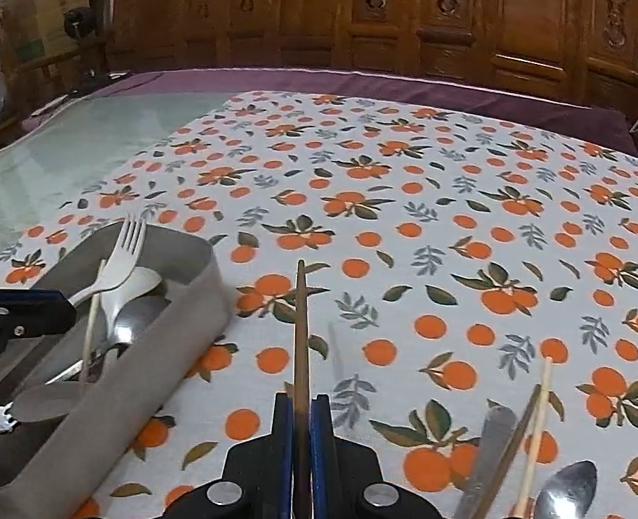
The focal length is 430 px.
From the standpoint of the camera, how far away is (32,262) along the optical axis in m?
0.382

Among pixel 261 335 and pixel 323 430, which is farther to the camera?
pixel 261 335

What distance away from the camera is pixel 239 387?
0.819ft

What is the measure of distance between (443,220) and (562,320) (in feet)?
0.465

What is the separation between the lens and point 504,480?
0.188m

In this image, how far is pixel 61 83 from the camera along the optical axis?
62.35 inches

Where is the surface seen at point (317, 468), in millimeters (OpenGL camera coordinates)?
(0, -45, -87)

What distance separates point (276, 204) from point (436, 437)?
270 millimetres

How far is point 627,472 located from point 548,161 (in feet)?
1.284

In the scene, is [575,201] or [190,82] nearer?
[575,201]

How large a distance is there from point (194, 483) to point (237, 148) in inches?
16.88

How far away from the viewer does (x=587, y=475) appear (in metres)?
0.166

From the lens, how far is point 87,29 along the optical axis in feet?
4.915

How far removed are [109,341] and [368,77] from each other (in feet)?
3.652

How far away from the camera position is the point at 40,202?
0.508 metres

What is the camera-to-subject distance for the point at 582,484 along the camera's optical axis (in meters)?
0.164

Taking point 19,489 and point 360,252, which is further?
point 360,252

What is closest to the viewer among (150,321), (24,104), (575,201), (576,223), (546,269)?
(150,321)

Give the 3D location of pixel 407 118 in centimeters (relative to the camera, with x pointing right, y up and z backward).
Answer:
(12.6, 20.0, -58.2)

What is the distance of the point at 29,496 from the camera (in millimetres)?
154

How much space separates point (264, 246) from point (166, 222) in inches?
4.52

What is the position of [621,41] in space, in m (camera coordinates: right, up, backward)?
(0.814, 0.609, -0.846)

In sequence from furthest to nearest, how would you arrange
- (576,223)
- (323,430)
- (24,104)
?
(24,104) → (576,223) → (323,430)
